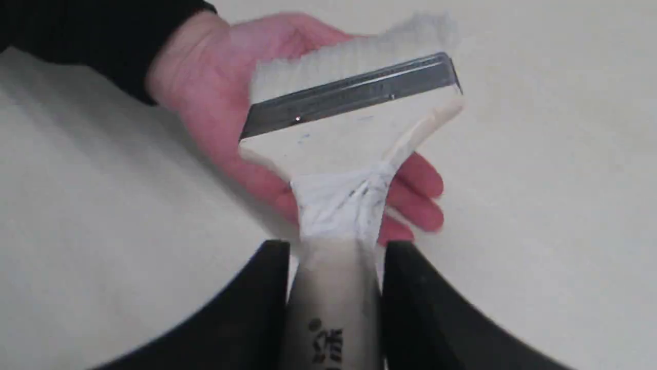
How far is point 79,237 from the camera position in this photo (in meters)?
0.406

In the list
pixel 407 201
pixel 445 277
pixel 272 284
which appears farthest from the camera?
pixel 445 277

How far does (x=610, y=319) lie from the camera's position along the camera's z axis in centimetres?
31.9

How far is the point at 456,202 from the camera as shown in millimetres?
367

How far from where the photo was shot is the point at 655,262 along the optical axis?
1.080 ft

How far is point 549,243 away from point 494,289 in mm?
55

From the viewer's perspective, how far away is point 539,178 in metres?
0.365

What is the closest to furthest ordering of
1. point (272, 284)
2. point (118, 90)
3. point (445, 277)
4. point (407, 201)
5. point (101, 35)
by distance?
point (272, 284) → point (101, 35) → point (407, 201) → point (445, 277) → point (118, 90)

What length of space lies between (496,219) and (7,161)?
17.88 inches

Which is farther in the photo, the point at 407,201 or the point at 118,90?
the point at 118,90

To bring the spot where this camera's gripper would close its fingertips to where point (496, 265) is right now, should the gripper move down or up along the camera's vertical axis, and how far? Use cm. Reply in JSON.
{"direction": "down", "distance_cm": 4.2}

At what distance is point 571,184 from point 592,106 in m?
0.074

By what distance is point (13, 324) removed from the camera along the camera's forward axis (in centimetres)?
38.5

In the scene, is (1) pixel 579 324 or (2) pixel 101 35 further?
(1) pixel 579 324

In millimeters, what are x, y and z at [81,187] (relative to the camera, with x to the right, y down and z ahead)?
(-227, 13, 425)

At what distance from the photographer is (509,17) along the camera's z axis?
0.426 metres

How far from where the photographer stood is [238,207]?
394 millimetres

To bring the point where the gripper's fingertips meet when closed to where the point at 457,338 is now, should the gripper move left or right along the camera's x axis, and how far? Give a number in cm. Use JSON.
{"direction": "right", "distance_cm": 1.8}

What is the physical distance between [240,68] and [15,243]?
301 mm

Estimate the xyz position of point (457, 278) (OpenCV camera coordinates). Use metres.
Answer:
(0.096, 0.078, 0.345)

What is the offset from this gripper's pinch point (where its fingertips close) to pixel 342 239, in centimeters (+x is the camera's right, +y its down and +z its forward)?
(0.1, -1.1, -1.0)

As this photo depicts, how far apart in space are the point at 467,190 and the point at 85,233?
33.0 centimetres

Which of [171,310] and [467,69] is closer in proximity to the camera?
[171,310]

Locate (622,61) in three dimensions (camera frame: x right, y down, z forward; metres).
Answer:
(0.250, -0.095, 0.393)

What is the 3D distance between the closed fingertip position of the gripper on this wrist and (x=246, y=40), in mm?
183

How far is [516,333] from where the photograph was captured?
1.066 feet
